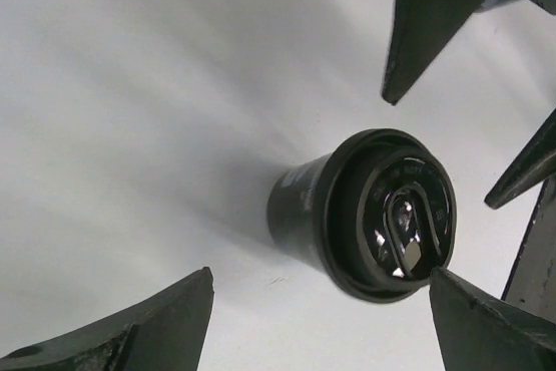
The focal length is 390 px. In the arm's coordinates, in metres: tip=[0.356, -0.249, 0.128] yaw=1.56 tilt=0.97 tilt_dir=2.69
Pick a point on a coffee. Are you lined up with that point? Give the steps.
Coffee: pixel (371, 217)
Going straight down, the gripper lands at: (220, 252)
Error right in the image ≈ 0.039 m
Error up in the image ≈ 0.023 m
Image right, in the arm's axes = (cos(yaw), sin(yaw)) = (cos(1.56), sin(1.56)) = (0.011, 1.000)
Image up, in the arm's axes = (-sin(yaw), cos(yaw)) = (-1.000, 0.011)
Move = error right × image right + error up × image up = 0.039 × (0.011, 1.000) + 0.023 × (-1.000, 0.011) = (-0.023, 0.039) m
Goal = tip + move = (0.356, -0.249) + (-0.023, 0.039) = (0.333, -0.210) m
Length of the move = √((-0.023)² + 0.039²) = 0.045 m
Lined up (within 0.02 m)? 0.045 ≥ 0.02, so no
